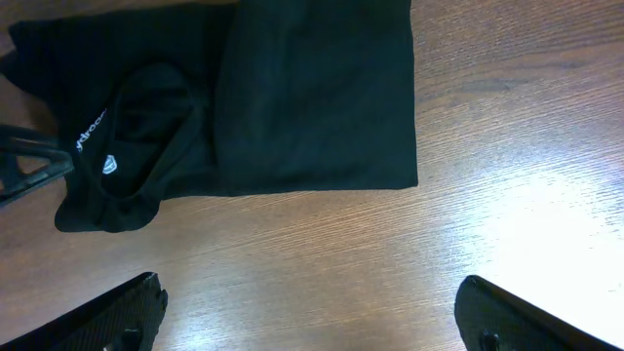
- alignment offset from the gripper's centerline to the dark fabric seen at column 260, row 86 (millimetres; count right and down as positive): (-38, -32)
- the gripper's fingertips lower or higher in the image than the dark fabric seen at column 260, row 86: lower
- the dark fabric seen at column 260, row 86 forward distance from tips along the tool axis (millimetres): 176
